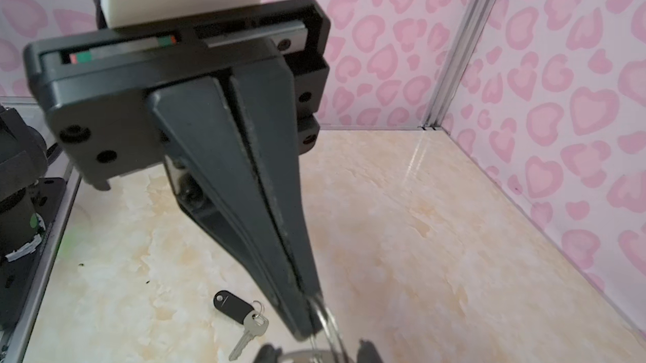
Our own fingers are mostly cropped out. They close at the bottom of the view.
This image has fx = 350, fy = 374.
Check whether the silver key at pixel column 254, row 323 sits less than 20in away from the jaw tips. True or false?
True.
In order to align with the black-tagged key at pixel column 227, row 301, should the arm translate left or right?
Compared with the jaws, the black-tagged key at pixel column 227, row 301 is off to the left.
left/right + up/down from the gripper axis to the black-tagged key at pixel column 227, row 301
To line the gripper up with the black-tagged key at pixel column 227, row 301 in its own frame, it should move 3.7in left and 8.2in down.
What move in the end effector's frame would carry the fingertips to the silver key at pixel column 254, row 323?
In the end effector's own frame, reaching the silver key at pixel column 254, row 323 takes a move of 2.4in left, 8.7in down and 7.8in forward.
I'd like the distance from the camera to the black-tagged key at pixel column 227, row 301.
The black-tagged key at pixel column 227, row 301 is at a depth of 14.9in.
